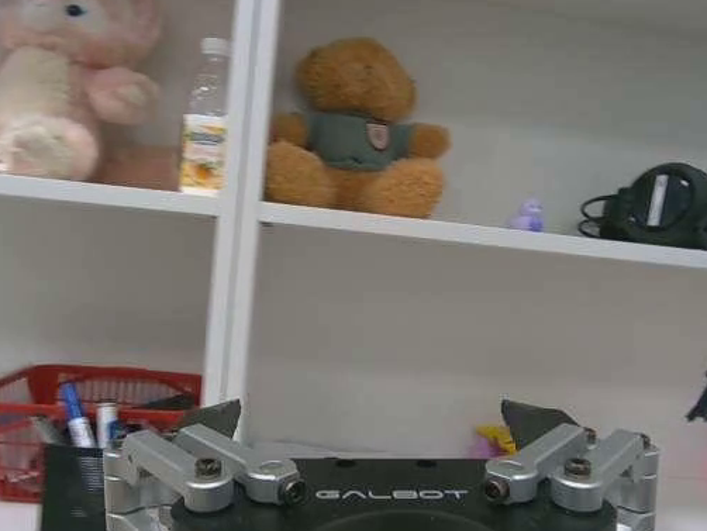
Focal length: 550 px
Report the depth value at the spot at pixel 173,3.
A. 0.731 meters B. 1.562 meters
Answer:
A. 0.731 meters
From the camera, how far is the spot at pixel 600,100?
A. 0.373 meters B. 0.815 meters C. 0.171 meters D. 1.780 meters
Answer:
B. 0.815 meters
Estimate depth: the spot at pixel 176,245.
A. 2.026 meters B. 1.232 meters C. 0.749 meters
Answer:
C. 0.749 meters
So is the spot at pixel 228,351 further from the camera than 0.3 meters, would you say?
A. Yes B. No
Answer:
A. Yes
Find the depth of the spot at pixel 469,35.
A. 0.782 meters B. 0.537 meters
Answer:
A. 0.782 meters
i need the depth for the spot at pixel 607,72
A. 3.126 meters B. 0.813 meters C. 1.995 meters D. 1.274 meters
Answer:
B. 0.813 meters
